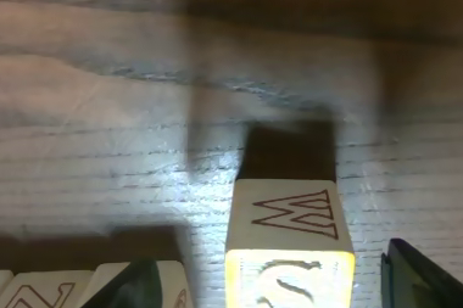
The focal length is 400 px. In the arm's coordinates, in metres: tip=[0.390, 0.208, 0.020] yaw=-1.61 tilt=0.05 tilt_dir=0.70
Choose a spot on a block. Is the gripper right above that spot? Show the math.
Block: at (288, 247)
Going straight down, the gripper lands at: (260, 281)
Offset right in the image ≈ 0.007 m
Offset up in the image ≈ 0.011 m
Image right, in the arm's axes = (cos(yaw), sin(yaw)) = (cos(-1.61), sin(-1.61)) = (-0.039, -0.999)
Image up, in the arm's axes = (-sin(yaw), cos(yaw)) = (0.999, -0.039)
Move = offset right × image right + offset up × image up = 0.007 × (-0.039, -0.999) + 0.011 × (0.999, -0.039) = (0.011, -0.007) m
Target = tip + move = (0.390, 0.208) + (0.011, -0.007) = (0.401, 0.201) m
Length of the move = √(0.011² + (-0.007)²) = 0.013 m
Lined up (within 0.02 m)? 0.013 < 0.02, so yes
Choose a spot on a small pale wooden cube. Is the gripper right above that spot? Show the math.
Small pale wooden cube: at (34, 304)
Going straight down, the gripper lands at: (260, 281)
Offset right in the image ≈ -0.070 m
Offset up in the image ≈ -0.026 m
Image right, in the arm's axes = (cos(yaw), sin(yaw)) = (cos(-1.61), sin(-1.61)) = (-0.039, -0.999)
Image up, in the arm's axes = (-sin(yaw), cos(yaw)) = (0.999, -0.039)
Move = offset right × image right + offset up × image up = -0.070 × (-0.039, -0.999) + (-0.026) × (0.999, -0.039) = (-0.023, 0.071) m
Target = tip + move = (0.390, 0.208) + (-0.023, 0.071) = (0.367, 0.279) m
Length of the move = √((-0.023)² + 0.071²) = 0.075 m
Lined up (within 0.02 m)? 0.075 ≥ 0.02, so no
